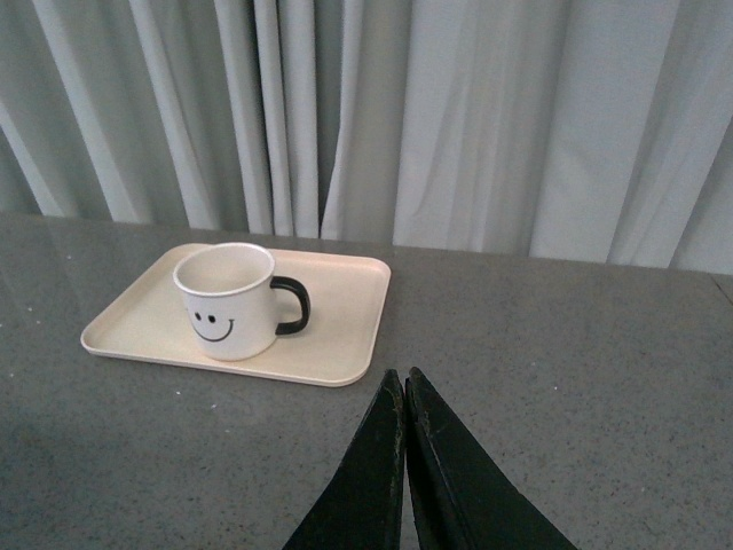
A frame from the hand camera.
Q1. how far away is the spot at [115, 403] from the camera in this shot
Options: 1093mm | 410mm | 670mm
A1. 410mm

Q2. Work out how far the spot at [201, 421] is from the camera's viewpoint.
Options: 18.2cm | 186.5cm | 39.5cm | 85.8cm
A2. 39.5cm

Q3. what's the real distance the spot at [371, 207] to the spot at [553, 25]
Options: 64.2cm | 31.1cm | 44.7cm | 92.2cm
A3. 31.1cm

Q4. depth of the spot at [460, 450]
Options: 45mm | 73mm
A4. 73mm

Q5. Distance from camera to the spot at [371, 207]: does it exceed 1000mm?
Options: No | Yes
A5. No

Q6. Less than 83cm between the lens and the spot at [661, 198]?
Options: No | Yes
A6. Yes

